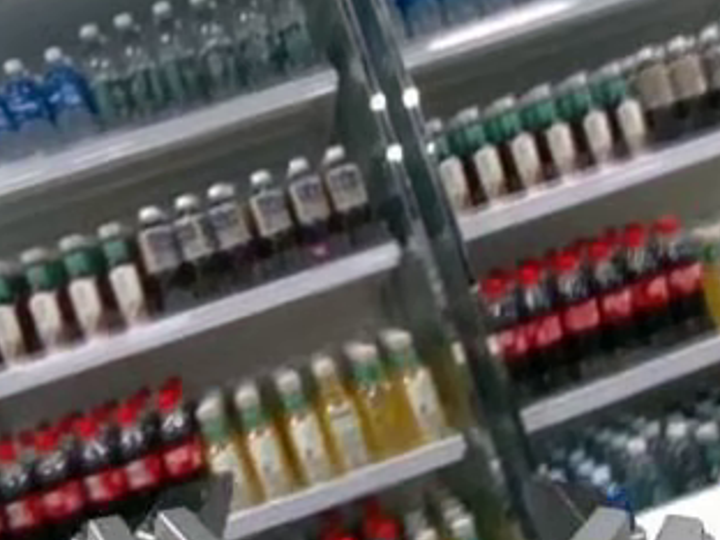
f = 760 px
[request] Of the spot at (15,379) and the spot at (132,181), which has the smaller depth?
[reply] the spot at (15,379)
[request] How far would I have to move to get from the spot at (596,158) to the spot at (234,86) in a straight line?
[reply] about 68 cm
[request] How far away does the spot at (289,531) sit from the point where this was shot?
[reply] about 147 cm
